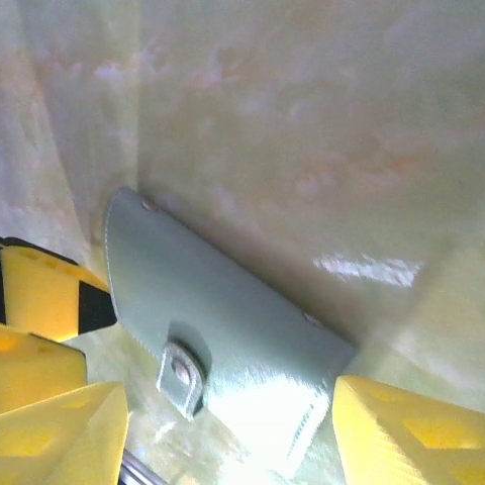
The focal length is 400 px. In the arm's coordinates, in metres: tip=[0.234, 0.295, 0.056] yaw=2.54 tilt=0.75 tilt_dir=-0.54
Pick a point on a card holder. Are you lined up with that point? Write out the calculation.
Card holder: at (230, 314)
Spot straight below the gripper: (300, 333)
Error right in the picture ≈ -0.022 m
Error up in the picture ≈ 0.000 m
Picture right, in the arm's axes = (cos(yaw), sin(yaw)) = (cos(2.54), sin(2.54)) = (-0.824, 0.566)
Picture up, in the arm's axes = (-sin(yaw), cos(yaw)) = (-0.566, -0.824)
Move = error right * picture right + error up * picture up = -0.022 * (-0.824, 0.566) + 0.000 * (-0.566, -0.824) = (0.018, -0.012) m
New position = tip + move = (0.234, 0.295) + (0.018, -0.012) = (0.252, 0.283) m
Distance to move = sqrt(0.018^2 + (-0.012)^2) = 0.022 m
Lined up (within 0.02 m)? 0.022 >= 0.02, so no
